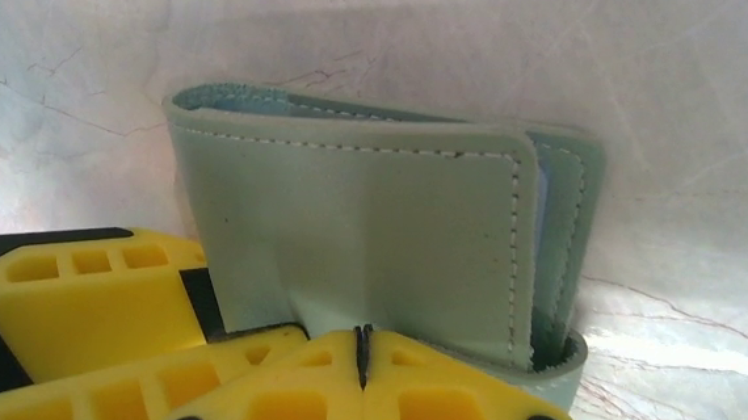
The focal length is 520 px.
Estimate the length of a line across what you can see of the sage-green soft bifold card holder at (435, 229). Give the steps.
Physical size: about 7.2 cm
Edges: (196, 216), (580, 268)
Apparent size = sqrt((580 - 196)^2 + (268 - 216)^2) = 388 px
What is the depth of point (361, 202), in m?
0.085
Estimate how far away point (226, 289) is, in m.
0.114
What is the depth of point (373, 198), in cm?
8.4
